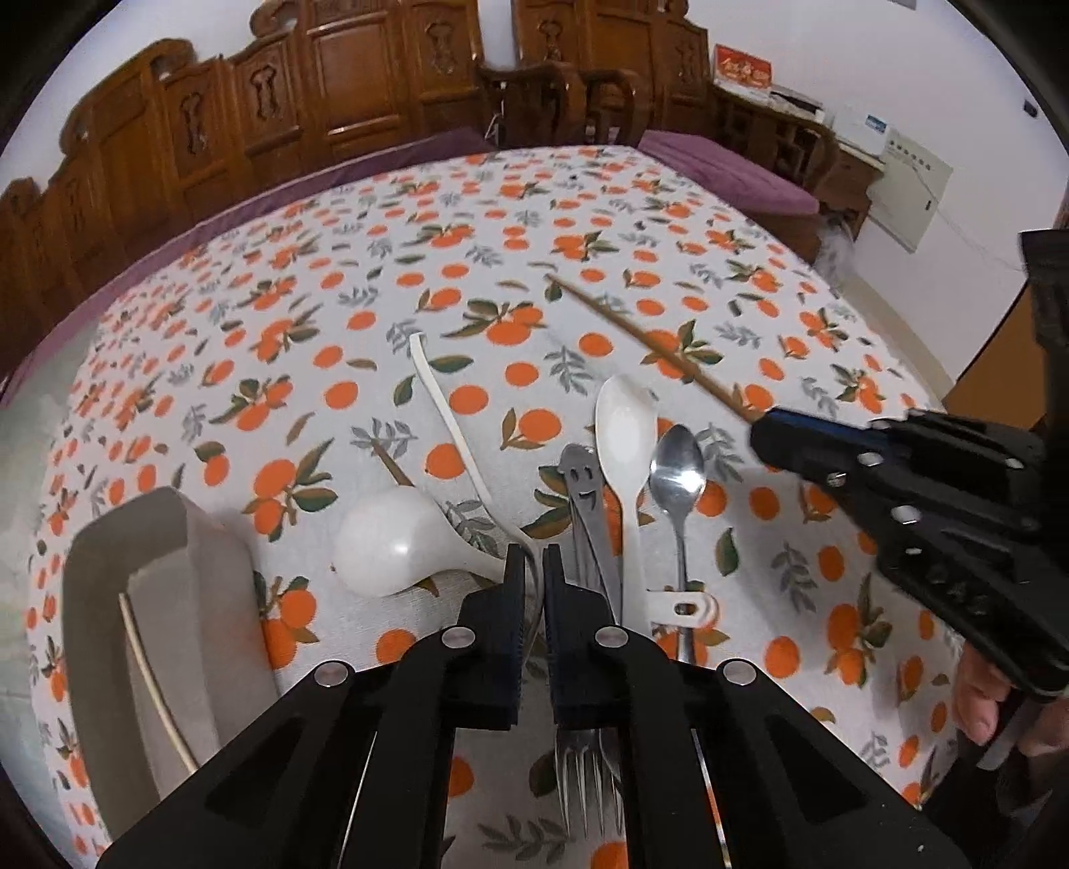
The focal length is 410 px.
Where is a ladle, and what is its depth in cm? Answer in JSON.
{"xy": [395, 545], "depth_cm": 15.4}
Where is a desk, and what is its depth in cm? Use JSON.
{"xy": [668, 221], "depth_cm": 35.5}
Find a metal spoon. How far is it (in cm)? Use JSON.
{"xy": [679, 468], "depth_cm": 18.5}
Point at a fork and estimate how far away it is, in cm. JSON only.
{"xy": [447, 420], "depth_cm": 21.5}
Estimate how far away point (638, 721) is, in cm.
5.8
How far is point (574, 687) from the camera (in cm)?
7.2
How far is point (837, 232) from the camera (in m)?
1.067
